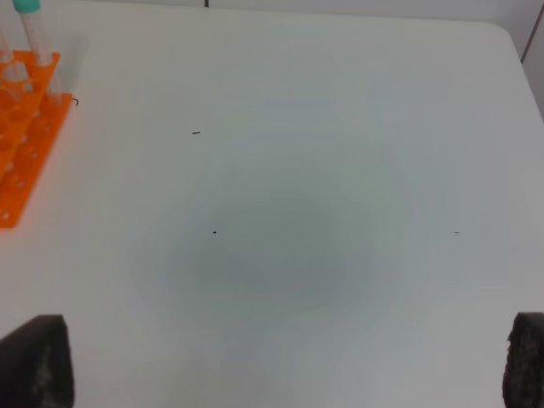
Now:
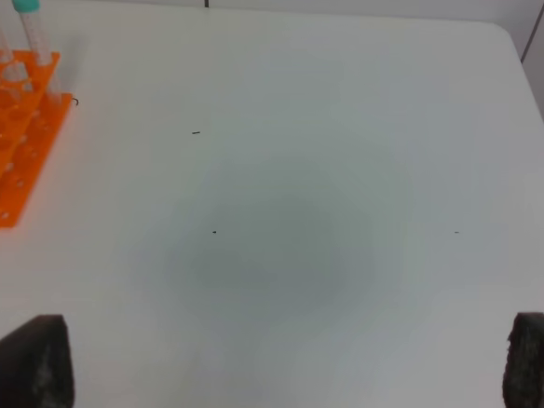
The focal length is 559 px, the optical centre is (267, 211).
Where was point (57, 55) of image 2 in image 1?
[57, 55]
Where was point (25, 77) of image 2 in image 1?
[25, 78]
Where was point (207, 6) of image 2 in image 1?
[206, 6]
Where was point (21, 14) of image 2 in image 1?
[22, 14]
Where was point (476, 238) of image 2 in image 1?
[476, 239]
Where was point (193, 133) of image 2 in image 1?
[192, 133]
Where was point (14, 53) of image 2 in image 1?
[14, 53]
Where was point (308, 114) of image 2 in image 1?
[308, 114]
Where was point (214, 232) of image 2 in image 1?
[214, 232]
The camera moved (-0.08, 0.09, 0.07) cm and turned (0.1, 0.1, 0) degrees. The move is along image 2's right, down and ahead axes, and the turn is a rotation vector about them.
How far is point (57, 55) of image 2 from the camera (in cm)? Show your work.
In image 1: (57, 55)
Lens distortion: small
With the camera's turn undone = (57, 55) rotated by (-0.1, -0.1, 0) degrees = (56, 56)
Parallax in x = 56 - 57 = -1 px, too small to triangulate
Estimated depth: about 54.5 cm
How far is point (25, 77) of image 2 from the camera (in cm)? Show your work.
In image 1: (25, 78)
Lens distortion: small
With the camera's turn undone = (25, 78) rotated by (-0.1, -0.1, 0) degrees = (24, 79)
Parallax in y = 79 - 77 = 2 px, too small to triangulate
Estimated depth: about 51.4 cm
